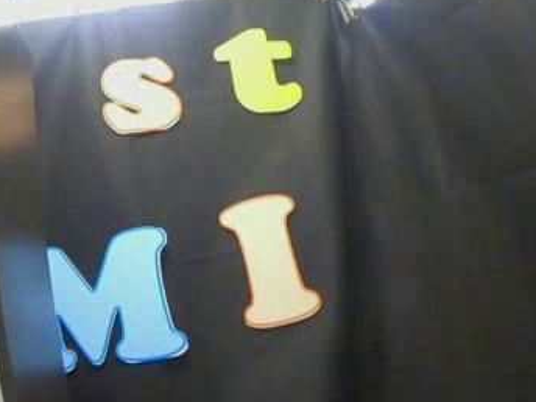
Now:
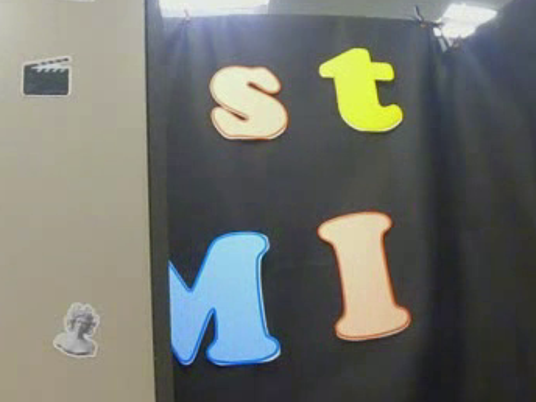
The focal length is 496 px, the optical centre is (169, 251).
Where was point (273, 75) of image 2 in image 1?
[165, 64]
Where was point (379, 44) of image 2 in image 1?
[276, 22]
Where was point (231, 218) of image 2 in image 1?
[128, 214]
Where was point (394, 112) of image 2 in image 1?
[294, 91]
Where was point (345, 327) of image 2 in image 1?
[253, 315]
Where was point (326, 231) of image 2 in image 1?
[227, 218]
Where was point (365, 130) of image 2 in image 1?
[263, 111]
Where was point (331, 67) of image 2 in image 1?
[225, 50]
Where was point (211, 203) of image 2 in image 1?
[108, 200]
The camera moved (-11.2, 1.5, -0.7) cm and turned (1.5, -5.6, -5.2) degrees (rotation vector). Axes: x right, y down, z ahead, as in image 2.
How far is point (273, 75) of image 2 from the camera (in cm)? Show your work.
Match in image 1: (165, 64)
Lens distortion: too large to triangulate
Depth ≈ 115.3 cm
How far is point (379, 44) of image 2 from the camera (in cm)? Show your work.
Match in image 1: (276, 22)
Lens distortion: too large to triangulate
Depth ≈ 115.6 cm
